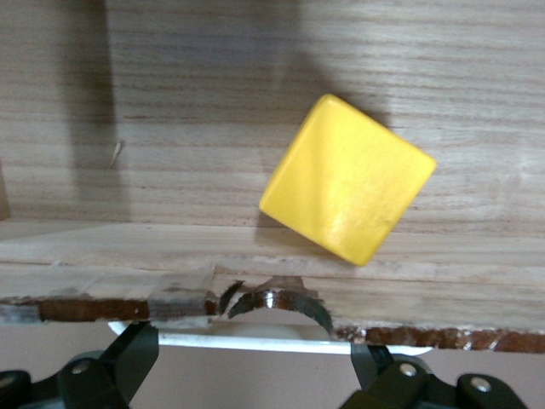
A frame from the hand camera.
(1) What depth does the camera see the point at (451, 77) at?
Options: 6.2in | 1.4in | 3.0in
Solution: 6.2in
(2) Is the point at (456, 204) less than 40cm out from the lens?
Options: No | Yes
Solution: Yes
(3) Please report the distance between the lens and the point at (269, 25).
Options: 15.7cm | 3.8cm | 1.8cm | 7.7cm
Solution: 15.7cm
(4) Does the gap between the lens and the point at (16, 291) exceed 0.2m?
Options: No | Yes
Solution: No
